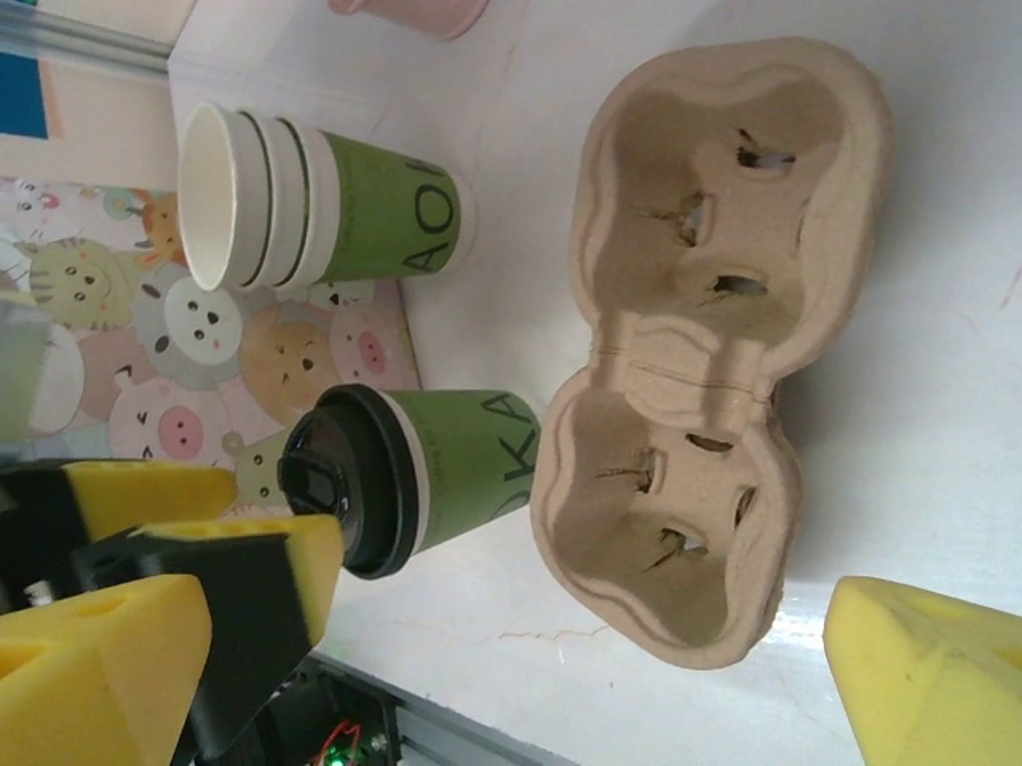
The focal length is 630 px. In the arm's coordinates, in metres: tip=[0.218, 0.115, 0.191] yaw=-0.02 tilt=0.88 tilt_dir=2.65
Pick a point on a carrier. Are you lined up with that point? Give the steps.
Carrier: at (703, 335)
Spot straight below the gripper: (897, 443)
Offset right in the picture ≈ -0.046 m
Offset up in the picture ≈ 0.037 m
Picture right, in the arm's axes = (cos(yaw), sin(yaw)) = (cos(-0.02), sin(-0.02)) = (1.000, -0.020)
Picture up, in the arm's axes = (-sin(yaw), cos(yaw)) = (0.020, 1.000)
Move = offset right * picture right + offset up * picture up = -0.046 * (1.000, -0.020) + 0.037 * (0.020, 1.000) = (-0.045, 0.038) m
Target = tip + move = (0.218, 0.115) + (-0.045, 0.038) = (0.173, 0.153) m
Distance to move = sqrt((-0.045)^2 + 0.038^2) = 0.059 m
Lined up (within 0.02 m)? 0.059 >= 0.02, so no
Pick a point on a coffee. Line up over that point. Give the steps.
Coffee: at (431, 471)
Spot straight below the gripper: (897, 443)
Offset right in the picture ≈ -0.149 m
Offset up in the picture ≈ -0.022 m
Picture right, in the arm's axes = (cos(yaw), sin(yaw)) = (cos(-0.02), sin(-0.02)) = (1.000, -0.020)
Picture up, in the arm's axes = (-sin(yaw), cos(yaw)) = (0.020, 1.000)
Move = offset right * picture right + offset up * picture up = -0.149 * (1.000, -0.020) + (-0.022) * (0.020, 1.000) = (-0.149, -0.019) m
Target = tip + move = (0.218, 0.115) + (-0.149, -0.019) = (0.069, 0.096) m
Distance to move = sqrt((-0.149)^2 + (-0.019)^2) = 0.150 m
Already lined up (within 0.02 m)? 0.150 >= 0.02, so no
